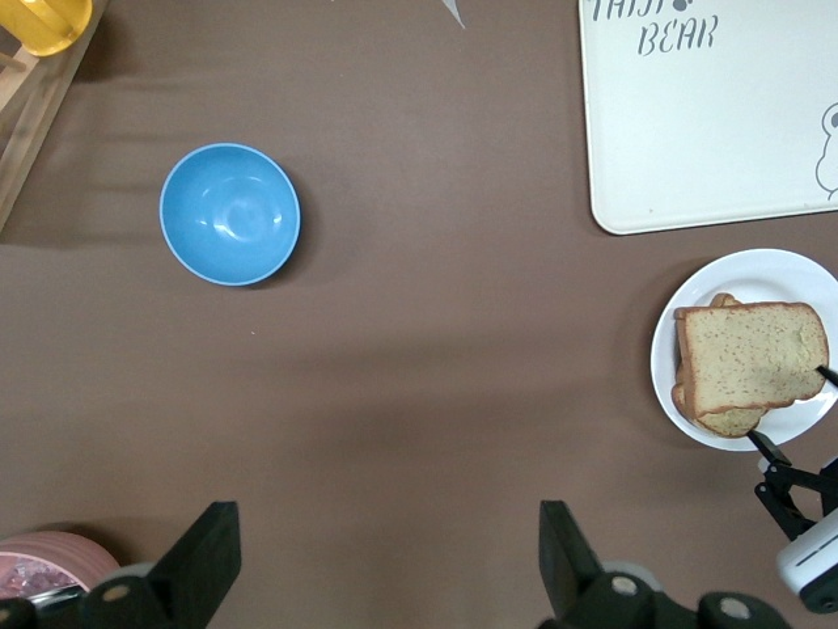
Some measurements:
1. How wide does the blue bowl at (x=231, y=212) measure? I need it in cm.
13.4 centimeters
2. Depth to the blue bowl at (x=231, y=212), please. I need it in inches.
20.8 inches
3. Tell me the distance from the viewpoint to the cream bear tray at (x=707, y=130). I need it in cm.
53.0 centimeters
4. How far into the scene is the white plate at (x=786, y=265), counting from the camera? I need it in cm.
52.9 centimeters
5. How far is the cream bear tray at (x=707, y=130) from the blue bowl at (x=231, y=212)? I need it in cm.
50.8 centimeters
